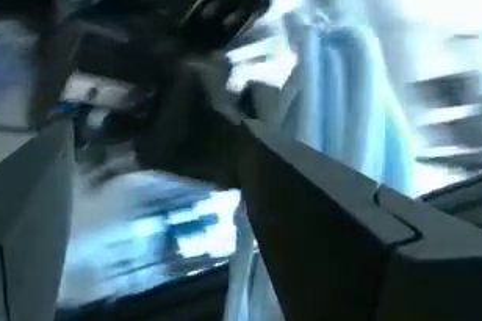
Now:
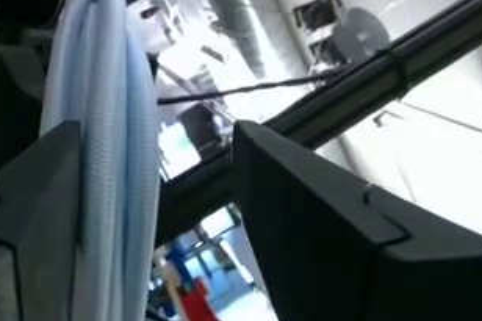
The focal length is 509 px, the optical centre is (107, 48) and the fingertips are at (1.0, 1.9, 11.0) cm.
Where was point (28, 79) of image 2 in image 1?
[219, 97]
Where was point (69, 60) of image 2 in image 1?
[320, 94]
